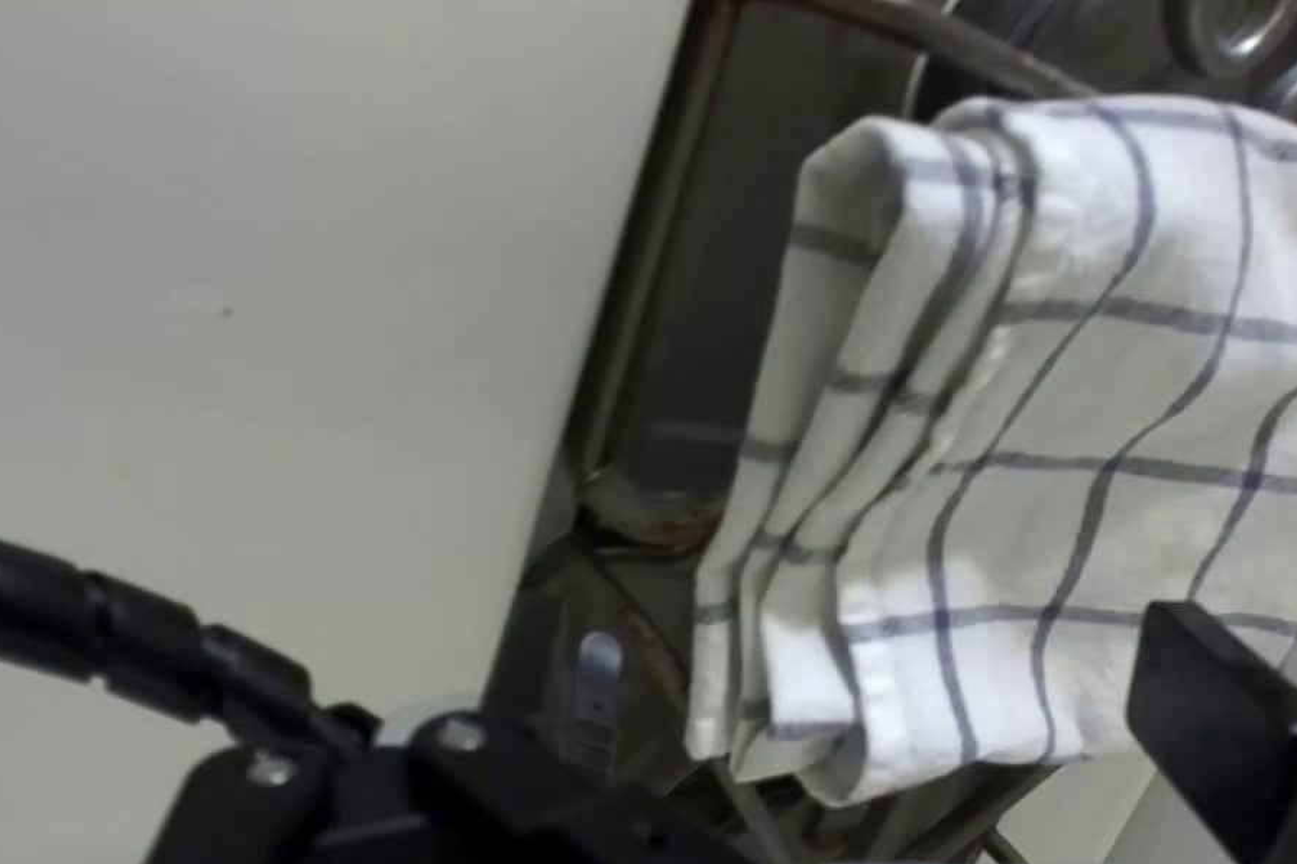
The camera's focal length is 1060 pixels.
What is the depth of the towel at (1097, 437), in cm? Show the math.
True span ≈ 14.0 cm
Edges: (1012, 765), (1187, 97)
Apparent span = √((1187 - 1012)² + (765 - 97)²) = 691 px
Distance from the camera = focal length · true span / apparent span = 1060 · 14.0 / 691 = 21.5 cm
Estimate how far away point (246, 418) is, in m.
0.187
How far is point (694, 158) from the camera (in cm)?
20.1
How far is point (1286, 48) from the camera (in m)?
0.228
